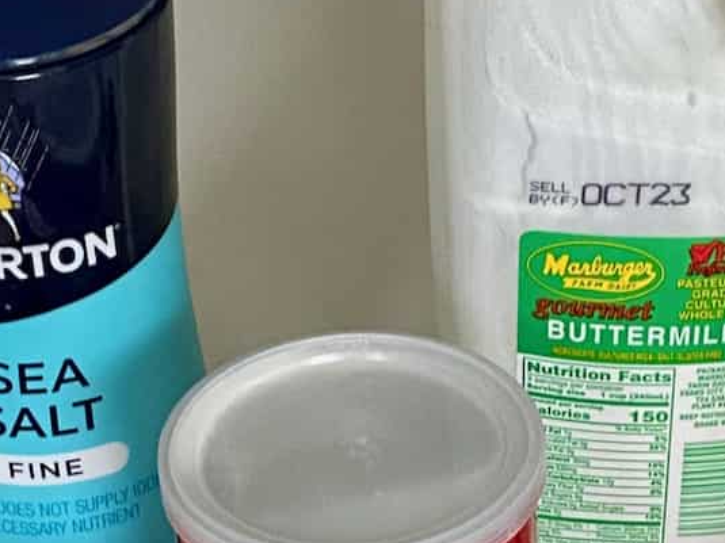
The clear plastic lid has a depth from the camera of 60.8cm.
